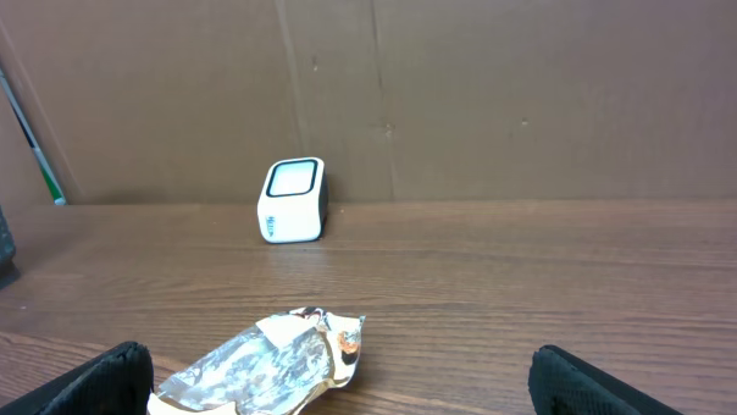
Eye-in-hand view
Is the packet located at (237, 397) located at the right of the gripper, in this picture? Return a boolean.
false

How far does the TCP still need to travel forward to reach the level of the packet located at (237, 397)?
13.6 centimeters forward.

